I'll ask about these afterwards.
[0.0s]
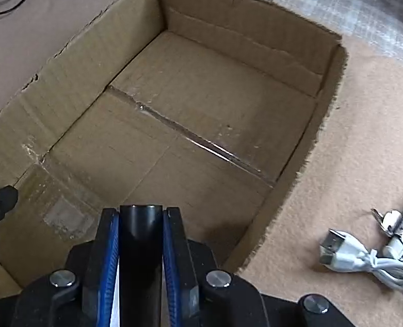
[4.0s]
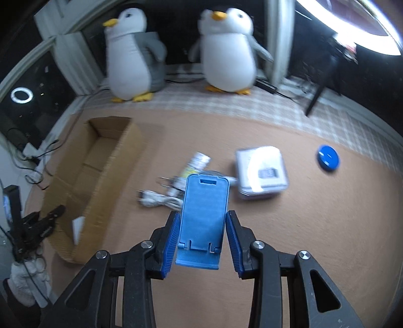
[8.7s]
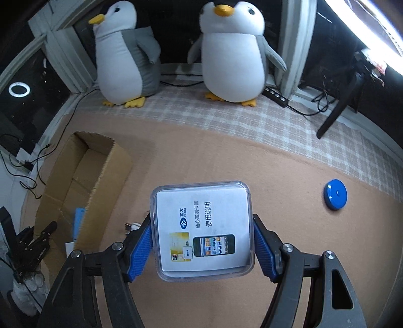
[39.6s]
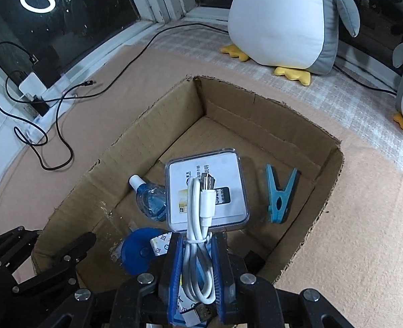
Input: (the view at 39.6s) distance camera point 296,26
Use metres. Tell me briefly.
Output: Approximately 0.21 m.
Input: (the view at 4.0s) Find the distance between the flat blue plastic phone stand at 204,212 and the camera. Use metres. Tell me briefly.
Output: 0.11 m from the camera.
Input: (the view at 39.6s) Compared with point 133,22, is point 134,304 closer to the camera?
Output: yep
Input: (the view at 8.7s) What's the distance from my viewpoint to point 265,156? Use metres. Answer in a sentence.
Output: That's 0.23 m.
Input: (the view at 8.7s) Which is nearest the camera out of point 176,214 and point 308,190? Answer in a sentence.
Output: Point 176,214 is closer.
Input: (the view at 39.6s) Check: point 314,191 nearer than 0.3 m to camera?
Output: yep
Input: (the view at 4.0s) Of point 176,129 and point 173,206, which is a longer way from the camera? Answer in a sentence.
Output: It's point 176,129.
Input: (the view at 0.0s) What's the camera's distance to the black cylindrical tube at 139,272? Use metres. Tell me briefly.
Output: 0.11 m or so.
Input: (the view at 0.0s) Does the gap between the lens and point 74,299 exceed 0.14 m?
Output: nope
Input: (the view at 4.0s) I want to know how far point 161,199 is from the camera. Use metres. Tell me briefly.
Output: Roughly 0.22 m.
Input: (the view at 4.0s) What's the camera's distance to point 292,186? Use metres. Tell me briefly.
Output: About 0.21 m from the camera.
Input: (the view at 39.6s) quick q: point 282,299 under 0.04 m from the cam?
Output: nope
